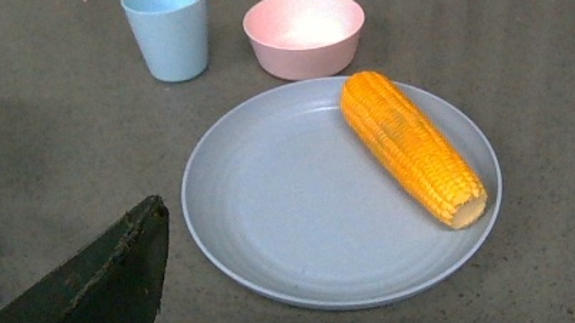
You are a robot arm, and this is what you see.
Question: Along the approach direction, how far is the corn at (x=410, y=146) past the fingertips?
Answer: 253 millimeters.

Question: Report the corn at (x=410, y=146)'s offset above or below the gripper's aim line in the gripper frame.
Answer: 174 millimeters down.

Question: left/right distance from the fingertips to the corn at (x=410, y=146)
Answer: 31 millimeters to the right.

